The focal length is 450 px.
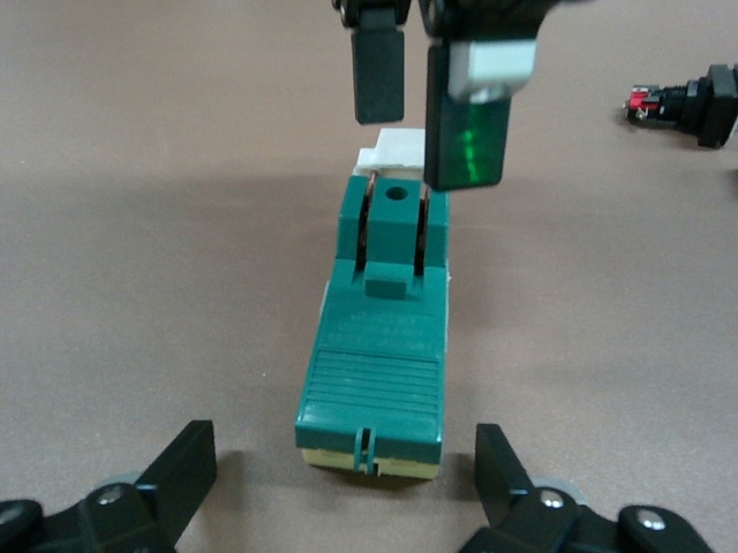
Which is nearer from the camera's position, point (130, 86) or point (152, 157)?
point (152, 157)

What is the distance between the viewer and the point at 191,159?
0.918 feet

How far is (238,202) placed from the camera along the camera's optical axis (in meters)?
0.25

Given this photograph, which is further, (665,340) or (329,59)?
(329,59)

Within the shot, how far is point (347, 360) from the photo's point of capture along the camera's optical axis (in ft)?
0.47

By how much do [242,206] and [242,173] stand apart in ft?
0.11

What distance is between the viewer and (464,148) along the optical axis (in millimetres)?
129

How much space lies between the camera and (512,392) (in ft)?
0.56

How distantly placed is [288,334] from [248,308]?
0.03 m

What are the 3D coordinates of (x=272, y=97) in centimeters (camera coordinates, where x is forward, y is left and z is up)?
(33.8, 7.6, 14.0)

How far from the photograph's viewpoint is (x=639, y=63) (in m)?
0.38

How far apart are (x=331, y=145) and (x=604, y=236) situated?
17.2cm

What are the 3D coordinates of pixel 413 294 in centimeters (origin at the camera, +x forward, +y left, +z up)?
(16.2, -1.5, -0.5)

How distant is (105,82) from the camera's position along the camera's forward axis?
35.8 centimetres

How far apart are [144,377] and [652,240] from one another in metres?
0.25

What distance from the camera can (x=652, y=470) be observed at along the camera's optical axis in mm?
149

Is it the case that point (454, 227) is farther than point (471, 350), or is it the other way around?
point (454, 227)

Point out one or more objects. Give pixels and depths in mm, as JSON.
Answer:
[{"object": "load switch", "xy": [376, 333], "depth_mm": 151}, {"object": "white lever", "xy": [397, 151], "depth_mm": 192}]
